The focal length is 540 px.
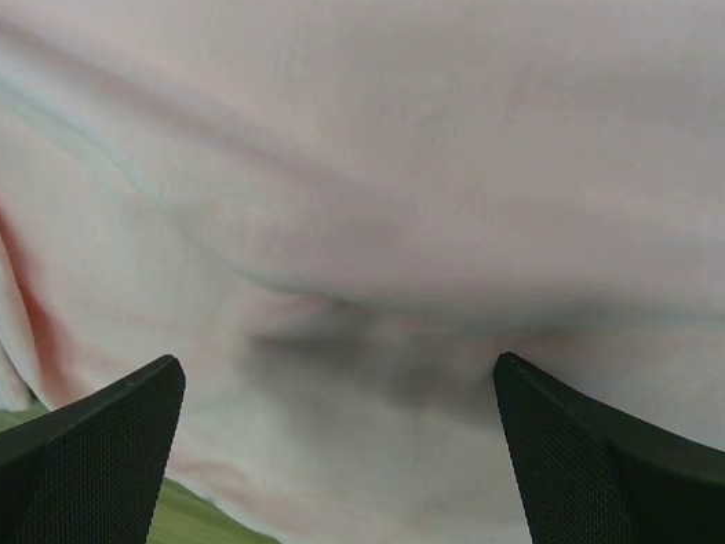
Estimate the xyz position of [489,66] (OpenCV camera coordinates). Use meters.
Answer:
(0.031, -0.049, 0.132)

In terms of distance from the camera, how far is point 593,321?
0.14 m

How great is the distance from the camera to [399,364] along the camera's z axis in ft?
0.53

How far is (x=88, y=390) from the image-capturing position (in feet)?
0.67

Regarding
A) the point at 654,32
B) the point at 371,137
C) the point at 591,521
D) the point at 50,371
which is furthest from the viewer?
the point at 50,371

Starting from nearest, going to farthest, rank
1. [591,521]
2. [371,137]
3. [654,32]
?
[591,521]
[654,32]
[371,137]

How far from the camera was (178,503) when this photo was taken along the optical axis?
21.1cm

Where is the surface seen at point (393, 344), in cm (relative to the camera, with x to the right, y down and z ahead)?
(0.9, 2.2, 16.0)

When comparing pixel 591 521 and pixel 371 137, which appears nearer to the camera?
pixel 591 521

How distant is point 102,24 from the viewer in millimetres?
164

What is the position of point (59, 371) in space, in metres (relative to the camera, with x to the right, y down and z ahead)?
(-0.117, 0.038, 0.205)

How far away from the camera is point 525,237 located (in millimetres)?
140

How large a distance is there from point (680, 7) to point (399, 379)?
115mm

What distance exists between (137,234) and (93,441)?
0.319 feet

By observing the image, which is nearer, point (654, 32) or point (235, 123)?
point (654, 32)

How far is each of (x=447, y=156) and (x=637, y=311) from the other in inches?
2.44

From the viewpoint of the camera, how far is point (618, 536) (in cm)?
7.8

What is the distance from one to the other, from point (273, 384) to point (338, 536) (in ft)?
0.20

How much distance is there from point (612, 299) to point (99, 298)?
0.550 ft

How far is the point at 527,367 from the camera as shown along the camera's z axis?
132 millimetres

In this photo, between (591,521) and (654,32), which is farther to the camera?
(654,32)

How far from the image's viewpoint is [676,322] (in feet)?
0.44

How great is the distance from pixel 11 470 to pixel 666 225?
0.14 metres
